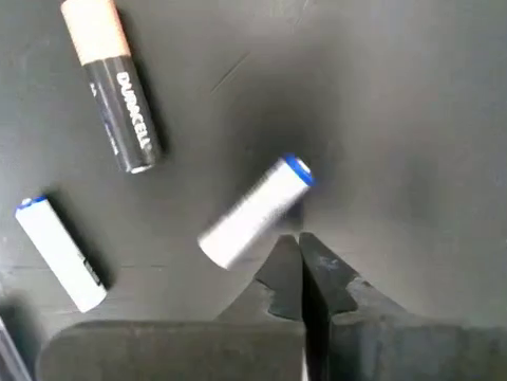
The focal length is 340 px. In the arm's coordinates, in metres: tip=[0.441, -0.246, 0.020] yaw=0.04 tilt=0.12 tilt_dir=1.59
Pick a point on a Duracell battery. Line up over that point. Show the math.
Duracell battery: pixel (116, 89)
Spot straight below the gripper: (285, 236)
Offset right in the picture ≈ -0.051 m
Offset up in the picture ≈ 0.049 m
Picture right, in the arm's axes = (cos(yaw), sin(yaw)) = (cos(0.04), sin(0.04)) = (0.999, 0.040)
Picture up, in the arm's axes = (-sin(yaw), cos(yaw)) = (-0.040, 0.999)
Move = offset right × picture right + offset up × picture up = -0.051 × (0.999, 0.040) + 0.049 × (-0.040, 0.999) = (-0.053, 0.047) m
Goal = tip + move = (0.441, -0.246) + (-0.053, 0.047) = (0.388, -0.199) m
Length of the move = √((-0.053)² + 0.047²) = 0.071 m
Lined up before moving (within 0.02 m)? 0.071 ≥ 0.02, so no
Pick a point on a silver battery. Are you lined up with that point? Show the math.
Silver battery: pixel (255, 213)
Spot straight below the gripper: (285, 236)
Offset right in the picture ≈ -0.011 m
Offset up in the picture ≈ 0.009 m
Picture right, in the arm's axes = (cos(yaw), sin(yaw)) = (cos(0.04), sin(0.04)) = (0.999, 0.040)
Picture up, in the arm's axes = (-sin(yaw), cos(yaw)) = (-0.040, 0.999)
Move = offset right × picture right + offset up × picture up = -0.011 × (0.999, 0.040) + 0.009 × (-0.040, 0.999) = (-0.011, 0.009) m
Goal = tip + move = (0.441, -0.246) + (-0.011, 0.009) = (0.430, -0.237) m
Length of the move = √((-0.011)² + 0.009²) = 0.014 m
Lined up (within 0.02 m)? 0.014 < 0.02, so yes
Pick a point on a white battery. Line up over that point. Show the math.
White battery: pixel (63, 252)
Spot straight below the gripper: (285, 236)
Offset right in the picture ≈ -0.075 m
Offset up in the picture ≈ -0.004 m
Picture right, in the arm's axes = (cos(yaw), sin(yaw)) = (cos(0.04), sin(0.04)) = (0.999, 0.040)
Picture up, in the arm's axes = (-sin(yaw), cos(yaw)) = (-0.040, 0.999)
Move = offset right × picture right + offset up × picture up = -0.075 × (0.999, 0.040) + (-0.004) × (-0.040, 0.999) = (-0.075, -0.007) m
Goal = tip + move = (0.441, -0.246) + (-0.075, -0.007) = (0.366, -0.253) m
Length of the move = √((-0.075)² + (-0.007)²) = 0.075 m
Lined up before moving (within 0.02 m)? 0.075 ≥ 0.02, so no
